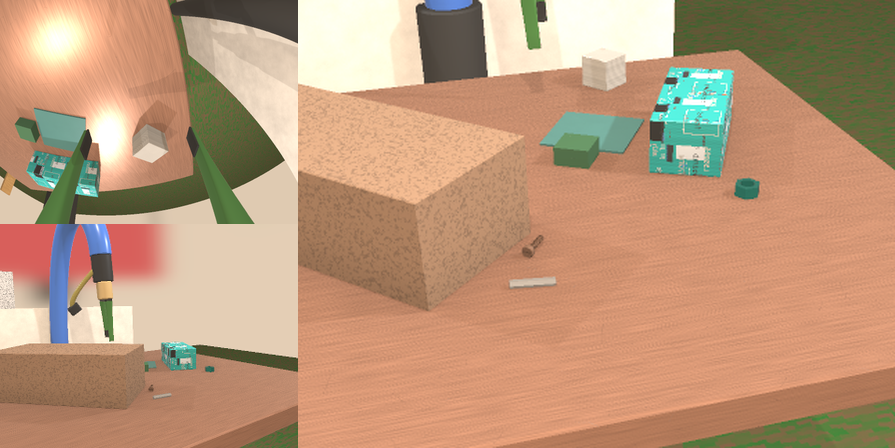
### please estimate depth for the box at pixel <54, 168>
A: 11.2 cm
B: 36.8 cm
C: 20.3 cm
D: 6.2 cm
C

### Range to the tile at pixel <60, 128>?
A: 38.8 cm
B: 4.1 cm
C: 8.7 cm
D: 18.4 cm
D

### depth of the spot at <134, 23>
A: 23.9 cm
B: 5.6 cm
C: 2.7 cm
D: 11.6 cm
D

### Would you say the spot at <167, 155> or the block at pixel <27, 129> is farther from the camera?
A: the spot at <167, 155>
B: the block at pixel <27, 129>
A

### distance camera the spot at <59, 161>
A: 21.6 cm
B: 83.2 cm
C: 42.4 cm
A

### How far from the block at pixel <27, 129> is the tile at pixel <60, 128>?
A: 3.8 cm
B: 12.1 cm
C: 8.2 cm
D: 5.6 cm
D

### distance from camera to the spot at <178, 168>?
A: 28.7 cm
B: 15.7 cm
A

